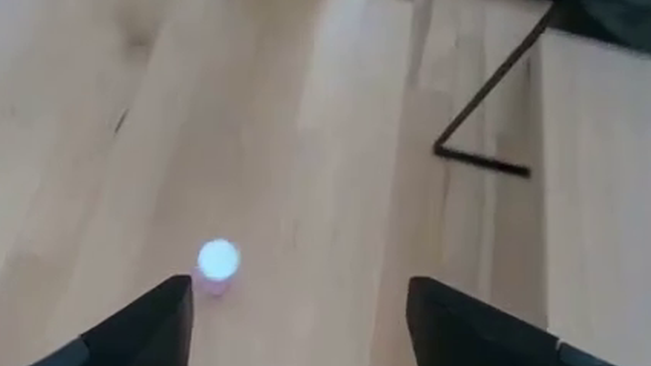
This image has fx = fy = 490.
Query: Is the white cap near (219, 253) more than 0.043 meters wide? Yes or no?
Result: no
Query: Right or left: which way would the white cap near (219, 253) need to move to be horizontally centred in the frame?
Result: right
